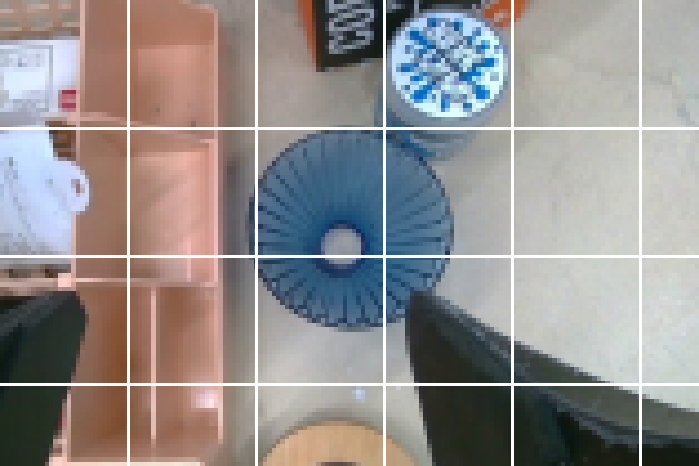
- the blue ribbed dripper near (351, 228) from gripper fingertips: 202 mm
